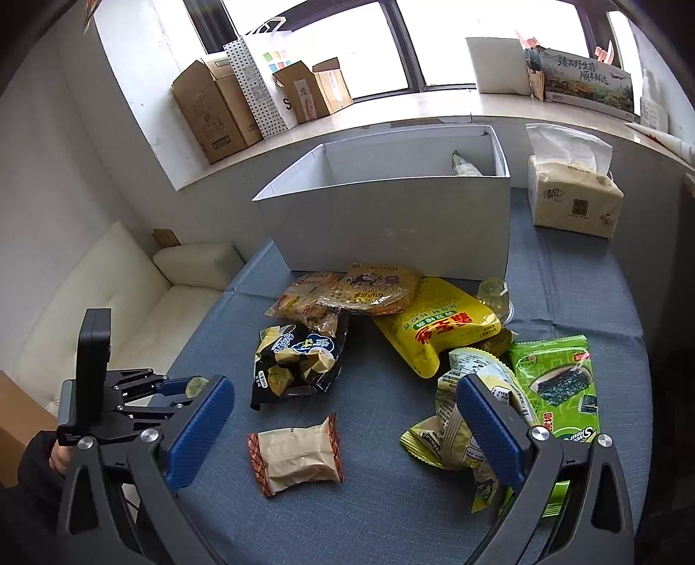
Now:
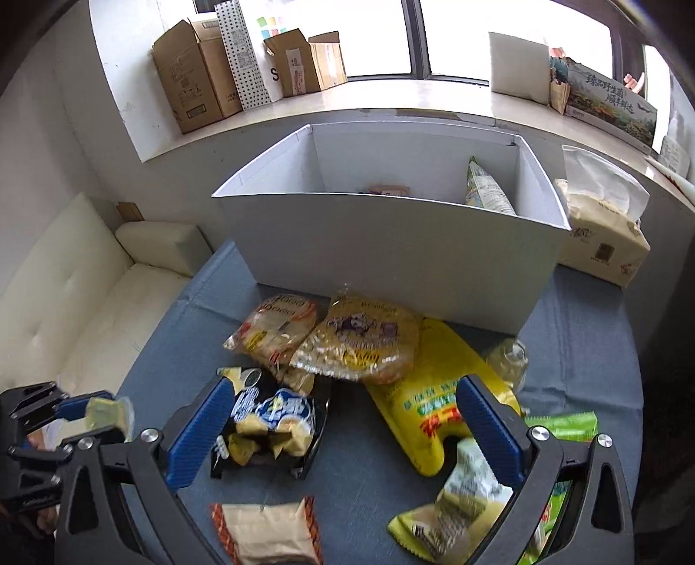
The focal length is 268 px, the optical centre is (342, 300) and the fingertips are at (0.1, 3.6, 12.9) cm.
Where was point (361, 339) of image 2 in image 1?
[369, 286]
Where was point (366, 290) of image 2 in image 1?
[375, 261]
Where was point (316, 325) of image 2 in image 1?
[336, 283]
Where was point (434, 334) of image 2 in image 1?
[430, 284]
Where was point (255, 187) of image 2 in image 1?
[283, 195]
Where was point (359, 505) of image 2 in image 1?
[375, 422]
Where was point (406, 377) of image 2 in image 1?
[406, 310]
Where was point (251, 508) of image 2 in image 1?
[283, 431]
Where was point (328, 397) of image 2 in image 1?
[346, 330]
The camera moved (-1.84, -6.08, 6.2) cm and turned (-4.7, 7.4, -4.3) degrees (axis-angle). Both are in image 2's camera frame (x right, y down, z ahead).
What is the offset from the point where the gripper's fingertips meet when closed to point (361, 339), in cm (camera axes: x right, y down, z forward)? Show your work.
Match in image 1: (369, 286)
Lens distortion: small
With the camera's turn undone = (369, 286) rotated by (4.7, -7.4, 4.3) degrees = (336, 265)
Disparity in y = 265 - 339 = -74 px
Pixels from centre = 265 - 300 = -35 px
Depth = (focal length · move down - pixels from centre · move ahead) / disparity = (268 · (-6.08) - (-35) · 6.2) / (-74) = (-1629.44 - (-217)) / (-74) = -1412.44 / (-74) = 19.1 cm
Right of the camera = (x - centre x) · depth / focal length = (361 - 342) · 19.1 / 268 = 1.4 cm
Down from the camera = (y - centre y) · depth / focal length = (339 - 300) · 19.1 / 268 = 2.8 cm
From the fingertips = (right, down, depth) - fingertips = (1.4, 2.8, 19.1) - (0.1, 3.6, 12.9) = (1.3, -0.8, 6.2) cm
Would closing now pinch that exact spot? no
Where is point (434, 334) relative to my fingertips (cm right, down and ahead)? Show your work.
Match in image 1: (430, 284)
Lens distortion: small
With the camera's turn undone = (430, 284) rotated by (4.7, -7.4, 4.3) degrees = (395, 268)
Disparity in y = 268 - 334 = -66 px
Pixels from centre = 268 - 300 = -32 px
Depth = (focal length · move down - pixels from centre · move ahead) / disparity = (268 · (-6.08) - (-32) · 6.2) / (-66) = (-1629.44 - (-198.4)) / (-66) = -1431.04 / (-66) = 21.7 cm
Right of the camera ≈ 7.8 cm
Down from the camera ≈ 2.9 cm
From the fingertips = (right, down, depth) - fingertips = (7.8, 2.9, 21.7) - (0.1, 3.6, 12.9) = (7.7, -0.7, 8.8) cm
Would closing now pinch that exact spot? no
